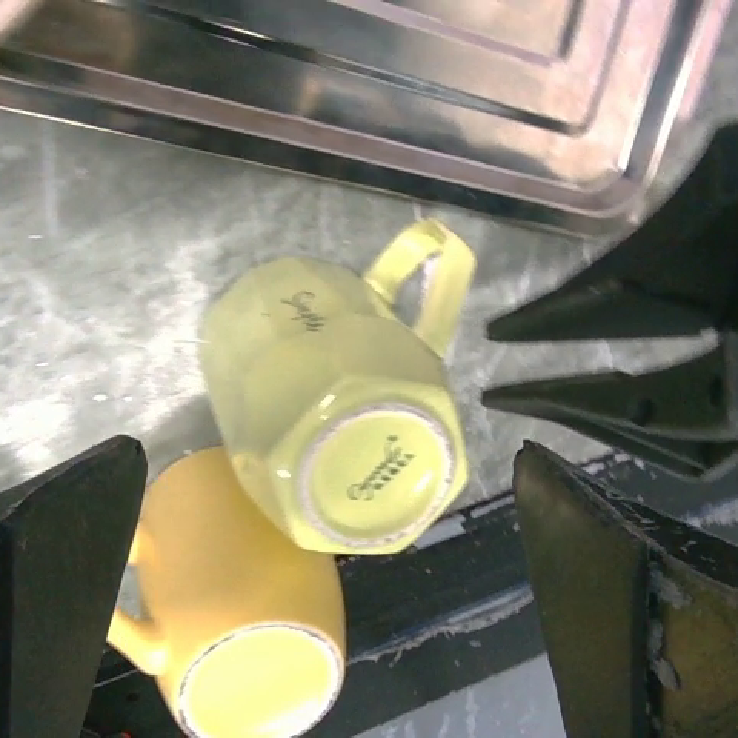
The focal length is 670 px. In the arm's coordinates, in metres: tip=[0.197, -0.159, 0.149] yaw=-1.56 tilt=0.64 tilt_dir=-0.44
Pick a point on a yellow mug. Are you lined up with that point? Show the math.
Yellow mug: at (234, 638)
Spot straight below the gripper: (286, 389)
Offset right in the image ~ -0.019 m
Offset up in the image ~ -0.083 m
Image right, in the arm's axes = (cos(yaw), sin(yaw)) = (cos(-1.56), sin(-1.56)) = (0.011, -1.000)
Image up, in the arm's axes = (-sin(yaw), cos(yaw)) = (1.000, 0.011)
Move = offset right * image right + offset up * image up = -0.019 * (0.011, -1.000) + (-0.083) * (1.000, 0.011) = (-0.083, 0.018) m
New position = tip + move = (0.197, -0.159) + (-0.083, 0.018) = (0.114, -0.141) m
Length of the move = sqrt((-0.083)**2 + 0.018**2) = 0.085 m
Lined up (within 0.02 m)? 0.085 >= 0.02, so no
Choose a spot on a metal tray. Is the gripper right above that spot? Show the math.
Metal tray: at (492, 106)
Spot straight below the gripper: (286, 389)
Offset right in the image ~ 0.109 m
Offset up in the image ~ 0.082 m
Image right, in the arm's axes = (cos(yaw), sin(yaw)) = (cos(-1.56), sin(-1.56)) = (0.011, -1.000)
Image up, in the arm's axes = (-sin(yaw), cos(yaw)) = (1.000, 0.011)
Move = offset right * image right + offset up * image up = 0.109 * (0.011, -1.000) + 0.082 * (1.000, 0.011) = (0.083, -0.108) m
New position = tip + move = (0.197, -0.159) + (0.083, -0.108) = (0.280, -0.267) m
Length of the move = sqrt(0.083**2 + (-0.108)**2) = 0.136 m
Lined up (within 0.02 m)? 0.136 >= 0.02, so no
